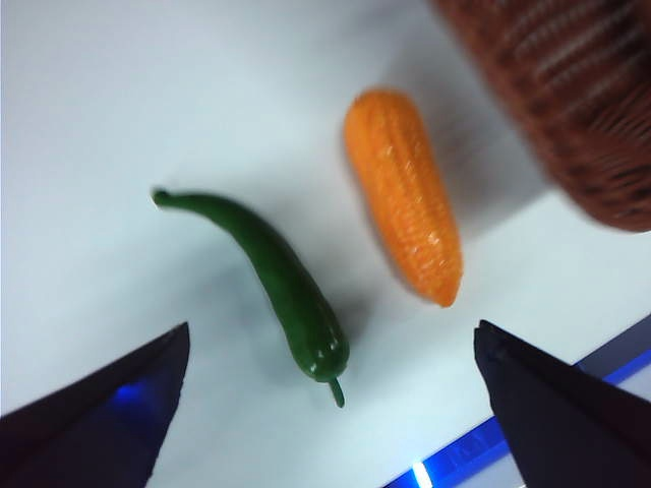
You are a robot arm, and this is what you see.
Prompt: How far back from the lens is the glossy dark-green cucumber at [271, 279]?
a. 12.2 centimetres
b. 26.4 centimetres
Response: b

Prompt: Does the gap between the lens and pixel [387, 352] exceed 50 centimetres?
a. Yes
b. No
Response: b

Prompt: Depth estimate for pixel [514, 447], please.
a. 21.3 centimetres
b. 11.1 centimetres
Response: b

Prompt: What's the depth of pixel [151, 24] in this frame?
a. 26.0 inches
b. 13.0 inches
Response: b

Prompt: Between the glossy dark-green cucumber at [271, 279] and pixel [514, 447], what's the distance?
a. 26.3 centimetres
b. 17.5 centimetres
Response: b

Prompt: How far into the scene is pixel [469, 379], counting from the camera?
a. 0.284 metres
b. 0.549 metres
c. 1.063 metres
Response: a

